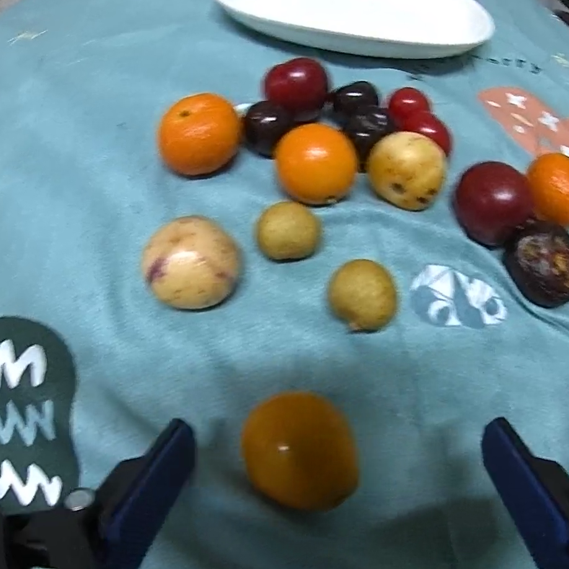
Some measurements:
**Question:** Is the small round fruit seen at 360,289 narrow enough for the robot's fingers, which open to 70 millimeters? Answer yes or no.
**Answer:** Yes

**Question:** quick one: does the small round fruit seen at 360,289 move right or left to get to the orange fruit seen at 201,127?
**Answer:** left

**Question:** Which direction, right or left, gets the white oval plate seen at 349,4 over to the cloth seen at 29,348?
**Answer:** left

**Question:** Should the white oval plate seen at 349,4 go down or up in the frame in order to reach the orange fruit seen at 201,127?
**Answer:** down

**Question:** If the white oval plate seen at 349,4 is the reference, is the orange fruit seen at 201,127 closer to the camera or farther away?
**Answer:** closer

**Question:** Looking at the white oval plate seen at 349,4, would the cloth seen at 29,348 have to come closer to the camera or go farther from it to end up there?
**Answer:** farther

**Question:** Versus the small round fruit seen at 360,289, is the white oval plate seen at 349,4 closer or farther in camera depth?
**Answer:** farther

**Question:** Toward the small round fruit seen at 360,289 in the image: is the white oval plate seen at 349,4 moved up or down?
**Answer:** down

